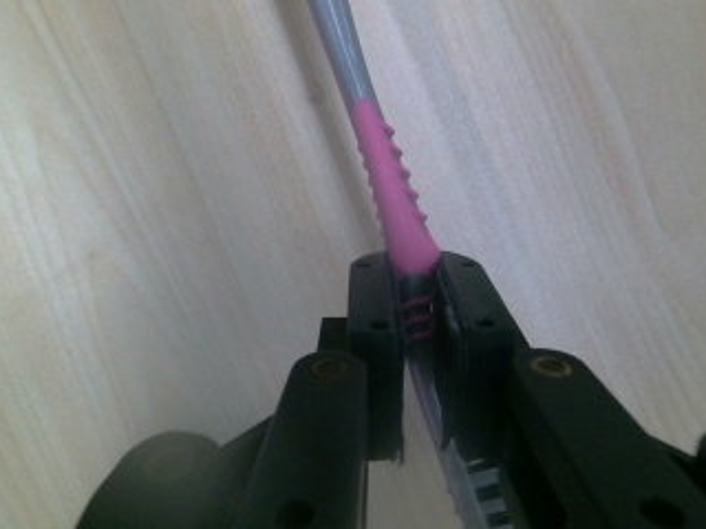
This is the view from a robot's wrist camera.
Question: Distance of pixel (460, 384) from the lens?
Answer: 3.0 inches or so.

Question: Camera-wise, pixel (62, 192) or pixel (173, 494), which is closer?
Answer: Pixel (173, 494), it seems.

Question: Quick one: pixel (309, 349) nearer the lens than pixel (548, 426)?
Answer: no

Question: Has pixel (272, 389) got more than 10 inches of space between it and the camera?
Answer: no

